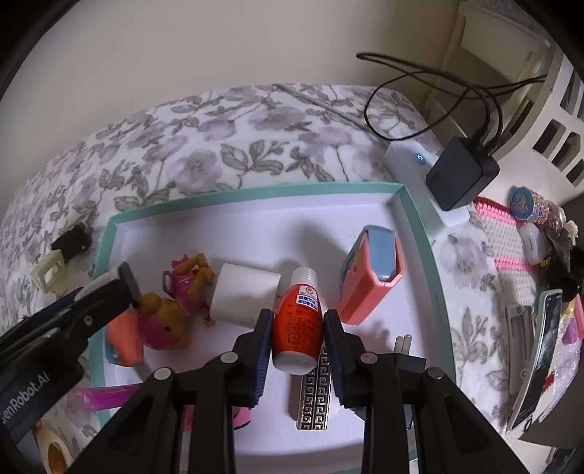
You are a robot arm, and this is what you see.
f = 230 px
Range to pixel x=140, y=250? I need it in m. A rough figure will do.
0.18 meters
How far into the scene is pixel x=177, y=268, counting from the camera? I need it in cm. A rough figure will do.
15 centimeters
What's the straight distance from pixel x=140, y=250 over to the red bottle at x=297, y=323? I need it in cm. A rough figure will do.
18 centimeters
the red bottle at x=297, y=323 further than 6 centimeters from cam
yes
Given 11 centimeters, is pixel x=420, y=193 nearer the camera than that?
no
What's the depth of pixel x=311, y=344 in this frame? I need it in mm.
103 millimeters
